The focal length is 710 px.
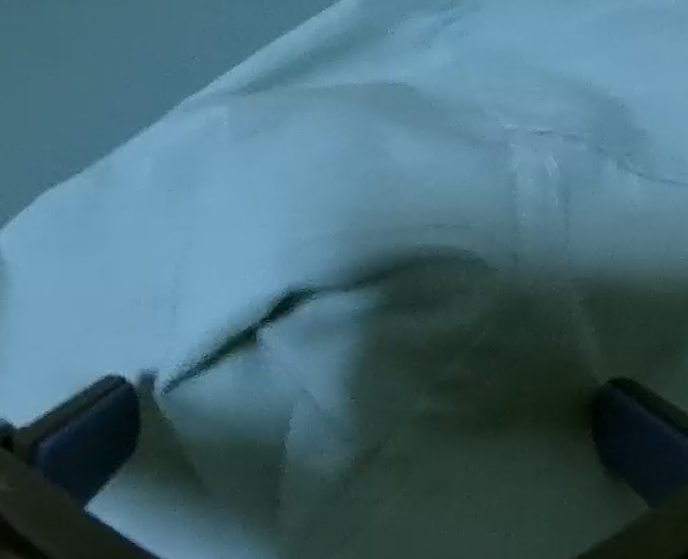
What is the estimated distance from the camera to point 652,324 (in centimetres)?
14.4

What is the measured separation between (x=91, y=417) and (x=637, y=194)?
128mm

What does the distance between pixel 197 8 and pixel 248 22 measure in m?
0.035

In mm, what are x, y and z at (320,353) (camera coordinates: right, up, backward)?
(-5, -15, -144)

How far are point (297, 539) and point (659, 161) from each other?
0.121m

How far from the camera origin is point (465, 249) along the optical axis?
147 millimetres

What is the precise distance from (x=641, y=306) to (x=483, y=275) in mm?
37

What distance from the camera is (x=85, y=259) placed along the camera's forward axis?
0.596ft

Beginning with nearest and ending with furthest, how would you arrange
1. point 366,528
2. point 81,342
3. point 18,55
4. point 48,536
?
point 48,536, point 366,528, point 81,342, point 18,55

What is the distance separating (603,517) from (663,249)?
0.205 ft

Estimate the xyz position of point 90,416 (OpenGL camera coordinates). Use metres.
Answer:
(-0.045, -0.025, -0.117)

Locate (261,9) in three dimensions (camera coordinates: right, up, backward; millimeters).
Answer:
(-35, 112, -276)

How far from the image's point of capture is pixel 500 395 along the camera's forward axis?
13.8cm

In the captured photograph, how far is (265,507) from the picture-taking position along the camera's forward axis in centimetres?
14.0

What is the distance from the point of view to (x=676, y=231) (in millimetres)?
149

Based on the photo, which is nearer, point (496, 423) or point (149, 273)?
point (496, 423)

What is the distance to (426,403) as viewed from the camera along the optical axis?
0.458 feet

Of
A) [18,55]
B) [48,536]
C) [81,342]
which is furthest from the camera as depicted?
[18,55]

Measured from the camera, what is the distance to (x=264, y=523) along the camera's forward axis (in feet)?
0.457

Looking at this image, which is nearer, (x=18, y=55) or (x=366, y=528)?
(x=366, y=528)

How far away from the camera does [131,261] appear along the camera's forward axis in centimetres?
17.5

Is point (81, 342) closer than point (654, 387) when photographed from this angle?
No

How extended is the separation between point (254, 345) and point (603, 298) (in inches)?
2.99
